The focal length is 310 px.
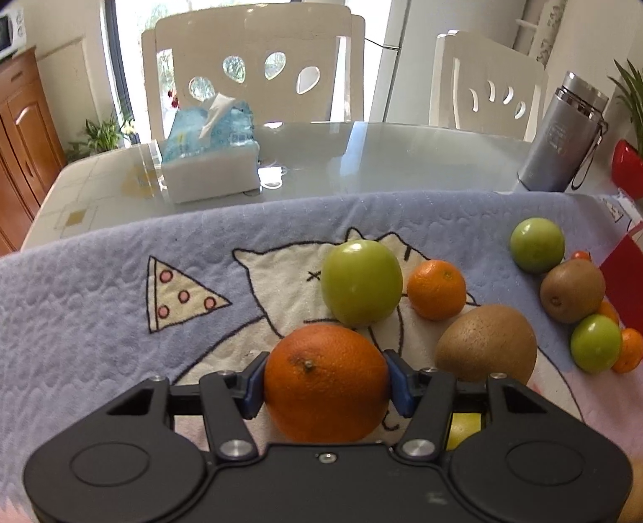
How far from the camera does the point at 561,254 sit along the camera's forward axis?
21.0 cm

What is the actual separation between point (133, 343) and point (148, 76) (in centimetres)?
44.0

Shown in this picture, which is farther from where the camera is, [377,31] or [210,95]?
[377,31]

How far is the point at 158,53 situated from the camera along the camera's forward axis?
1.179 ft

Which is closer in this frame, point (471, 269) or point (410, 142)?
point (471, 269)

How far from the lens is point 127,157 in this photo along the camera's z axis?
34.1cm

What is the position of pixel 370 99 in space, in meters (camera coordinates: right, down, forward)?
(0.175, -0.595, 1.022)

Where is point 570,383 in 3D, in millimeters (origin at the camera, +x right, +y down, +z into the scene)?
(188, 88, 164)

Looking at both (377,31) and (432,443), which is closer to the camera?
(432,443)

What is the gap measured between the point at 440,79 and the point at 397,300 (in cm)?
52.3

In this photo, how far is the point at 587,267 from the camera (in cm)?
18.5

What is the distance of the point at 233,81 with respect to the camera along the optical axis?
0.43 m

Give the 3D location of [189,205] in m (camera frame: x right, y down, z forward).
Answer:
(-0.129, -0.056, 0.282)

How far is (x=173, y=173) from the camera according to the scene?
25.6cm

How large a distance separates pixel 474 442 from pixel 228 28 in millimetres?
551

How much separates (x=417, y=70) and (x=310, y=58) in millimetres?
658

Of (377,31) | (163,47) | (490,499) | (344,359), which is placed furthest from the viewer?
(377,31)

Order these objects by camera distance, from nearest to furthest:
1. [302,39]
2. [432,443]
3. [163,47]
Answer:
[432,443] < [163,47] < [302,39]

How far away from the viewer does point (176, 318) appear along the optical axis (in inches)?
6.81

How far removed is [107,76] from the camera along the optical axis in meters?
1.14

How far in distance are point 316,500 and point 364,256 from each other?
0.14 metres

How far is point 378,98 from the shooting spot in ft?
3.30

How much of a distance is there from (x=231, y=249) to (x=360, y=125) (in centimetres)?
31.1
